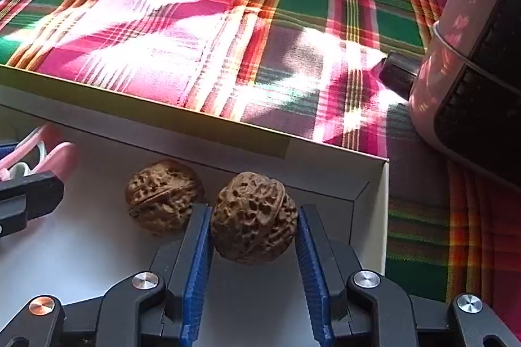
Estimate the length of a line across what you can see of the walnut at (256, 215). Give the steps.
Real size ~ 3.0 cm
Edges: (240, 262), (269, 178)
Size in pixels = sqrt((269 - 240)**2 + (262 - 178)**2) = 89 px
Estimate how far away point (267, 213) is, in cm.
10.6
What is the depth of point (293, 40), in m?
0.209
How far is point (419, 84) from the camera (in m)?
0.158
